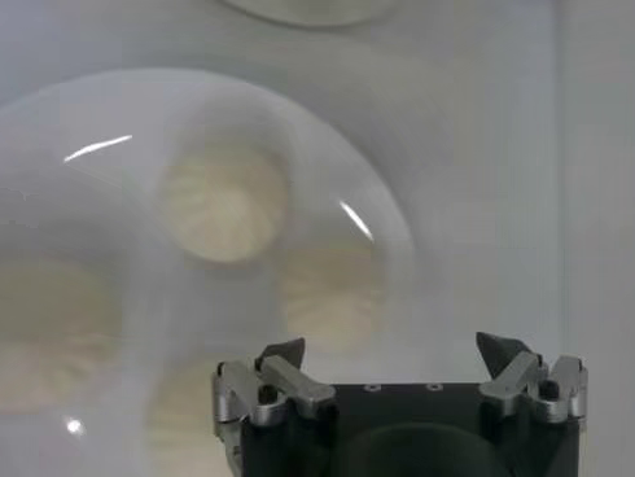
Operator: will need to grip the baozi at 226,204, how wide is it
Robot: 7.9 centimeters.
